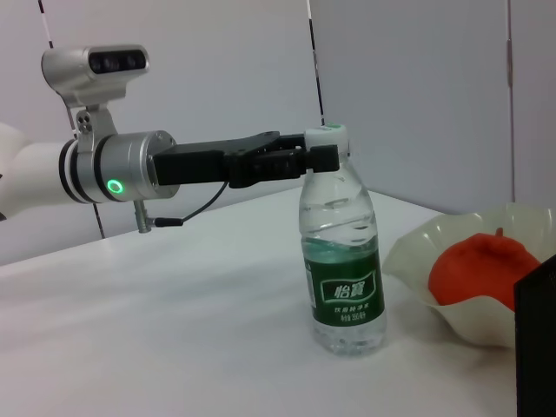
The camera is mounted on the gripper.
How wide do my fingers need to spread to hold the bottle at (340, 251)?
About 5.7cm, judging by the image.

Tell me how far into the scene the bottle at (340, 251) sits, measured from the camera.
38.7cm or so.

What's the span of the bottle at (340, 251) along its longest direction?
Roughly 17.7cm.

